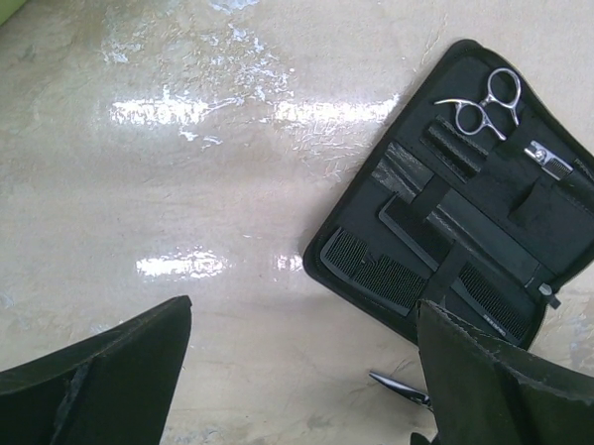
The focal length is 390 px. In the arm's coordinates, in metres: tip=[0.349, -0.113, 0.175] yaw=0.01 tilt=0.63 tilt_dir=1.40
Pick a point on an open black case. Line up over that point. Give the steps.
Open black case: at (570, 233)
Where the gripper would land: (283, 226)
Gap right in the picture ≈ 0.248 m
Gap up in the picture ≈ -0.008 m
Picture right, in the arm's axes = (cos(yaw), sin(yaw)) = (cos(0.01), sin(0.01)) = (1.000, 0.010)
Picture up, in the arm's axes = (-sin(yaw), cos(yaw)) = (-0.010, 1.000)
Move = gap right × picture right + gap up × picture up = 0.248 × (1.000, 0.010) + (-0.008) × (-0.010, 1.000) = (0.248, -0.006) m
Goal = tip + move = (0.349, -0.113) + (0.248, -0.006) = (0.597, -0.119) m
Length of the move = √(0.248² + (-0.006)²) = 0.248 m
Lined up before the move (within 0.02 m)? 0.248 ≥ 0.02, so no
